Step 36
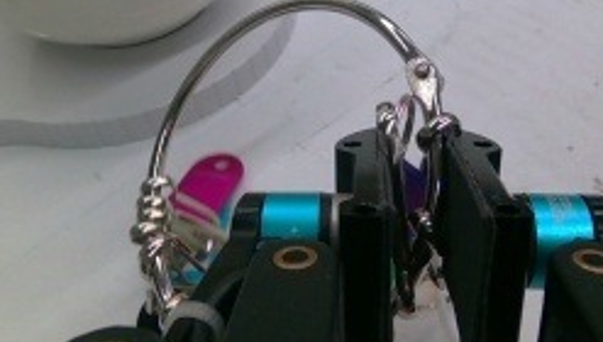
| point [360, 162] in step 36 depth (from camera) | 3.7 in. |
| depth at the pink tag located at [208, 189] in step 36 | 8.3 in. |
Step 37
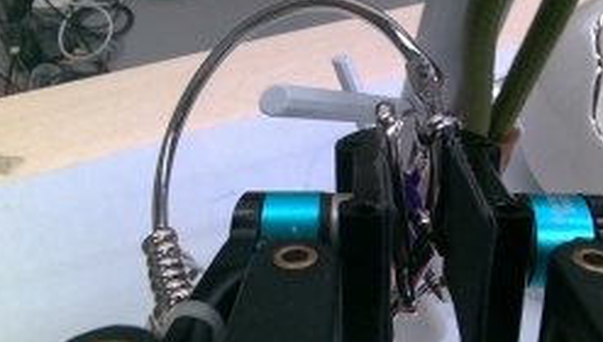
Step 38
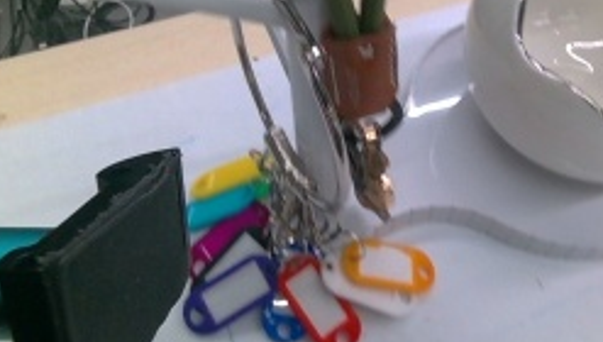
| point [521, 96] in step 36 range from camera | 9.0 in. |
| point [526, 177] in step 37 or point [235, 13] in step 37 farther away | Point [235, 13] in step 37. |
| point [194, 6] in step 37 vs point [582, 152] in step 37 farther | Point [194, 6] in step 37. |
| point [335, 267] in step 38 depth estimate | 9.6 in. |
